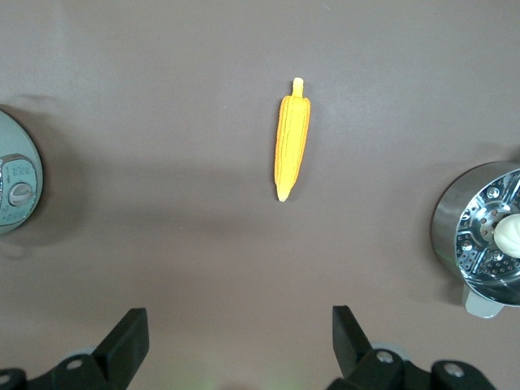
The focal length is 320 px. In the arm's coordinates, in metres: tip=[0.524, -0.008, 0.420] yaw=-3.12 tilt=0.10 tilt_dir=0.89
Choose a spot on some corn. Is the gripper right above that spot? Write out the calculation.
Corn: at (295, 109)
Spot straight below the gripper: (268, 185)
Offset right in the picture ≈ 0.048 m
Offset up in the picture ≈ 0.131 m
Picture right, in the arm's axes = (cos(yaw), sin(yaw)) = (cos(-3.12), sin(-3.12)) = (-1.000, -0.022)
Picture up, in the arm's axes = (-sin(yaw), cos(yaw)) = (0.022, -1.000)
Move = offset right · picture right + offset up · picture up = 0.048 · (-1.000, -0.022) + 0.131 · (0.022, -1.000) = (-0.045, -0.132) m
New position = tip + move = (0.524, -0.008) + (-0.045, -0.132) = (0.479, -0.140) m
Distance to move = √((-0.045)² + (-0.132)²) = 0.139 m
Lined up (within 0.02 m)? 0.139 ≥ 0.02, so no
